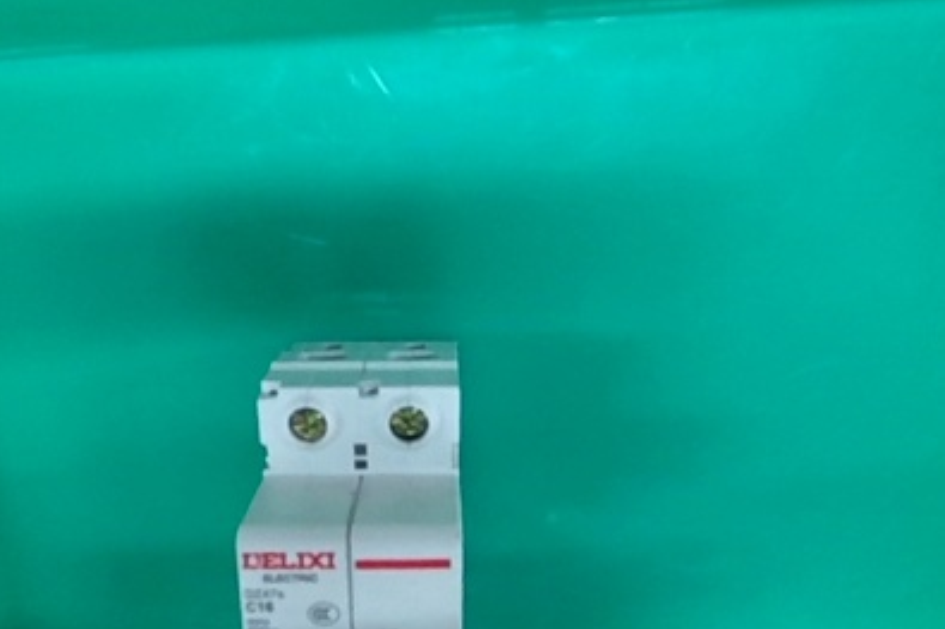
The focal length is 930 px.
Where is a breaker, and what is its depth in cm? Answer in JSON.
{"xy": [352, 568], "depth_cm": 14.9}
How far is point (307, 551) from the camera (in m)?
0.15
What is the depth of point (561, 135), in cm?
19.0
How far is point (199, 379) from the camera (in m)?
0.20
